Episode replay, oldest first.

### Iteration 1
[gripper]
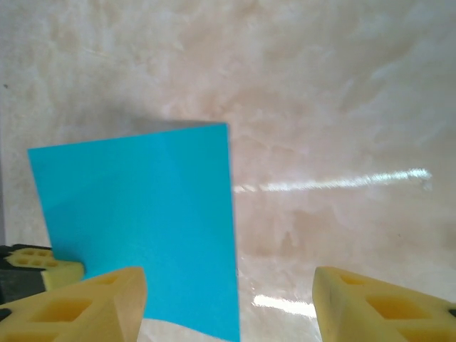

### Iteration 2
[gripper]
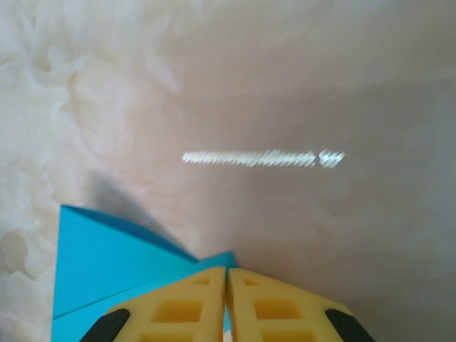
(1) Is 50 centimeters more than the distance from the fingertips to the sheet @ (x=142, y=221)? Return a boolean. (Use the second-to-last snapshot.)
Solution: true
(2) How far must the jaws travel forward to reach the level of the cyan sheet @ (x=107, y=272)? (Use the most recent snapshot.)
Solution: Looks like 1.5 centimeters.
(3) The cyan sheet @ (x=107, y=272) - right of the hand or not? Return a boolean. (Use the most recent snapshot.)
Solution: false
